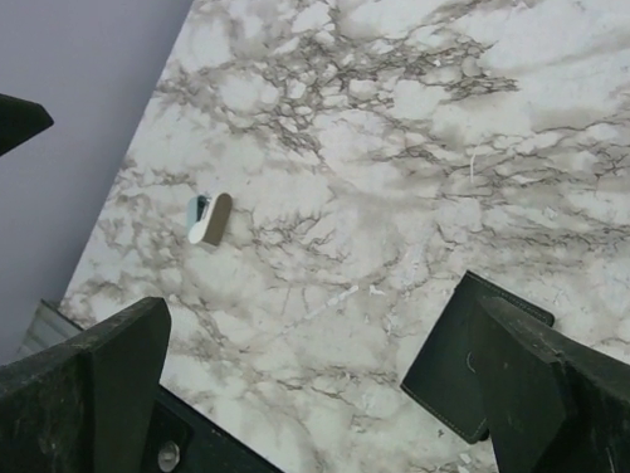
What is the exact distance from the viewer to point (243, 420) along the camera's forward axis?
518 millimetres

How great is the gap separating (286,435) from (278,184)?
10.06 inches

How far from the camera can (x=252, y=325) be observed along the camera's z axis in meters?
0.547

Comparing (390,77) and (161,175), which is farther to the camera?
(161,175)

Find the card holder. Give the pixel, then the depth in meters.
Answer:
(447, 370), 0.394 meters

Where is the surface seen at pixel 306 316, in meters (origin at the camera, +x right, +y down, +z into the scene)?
(-0.008, 0.074, 0.510)

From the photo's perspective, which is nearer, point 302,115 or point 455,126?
point 455,126

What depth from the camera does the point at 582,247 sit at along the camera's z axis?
14.90 inches

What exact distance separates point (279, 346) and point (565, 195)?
0.285 metres

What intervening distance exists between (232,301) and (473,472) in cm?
29.8

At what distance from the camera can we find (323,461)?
45.2 cm

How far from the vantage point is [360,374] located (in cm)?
45.7

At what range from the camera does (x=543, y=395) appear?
98 mm

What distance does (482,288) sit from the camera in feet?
1.297

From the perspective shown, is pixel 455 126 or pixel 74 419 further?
pixel 455 126

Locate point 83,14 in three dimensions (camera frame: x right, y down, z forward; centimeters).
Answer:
(-31.3, -30.1, 75.4)

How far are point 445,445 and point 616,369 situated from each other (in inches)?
13.14

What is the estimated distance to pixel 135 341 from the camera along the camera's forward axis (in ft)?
0.412
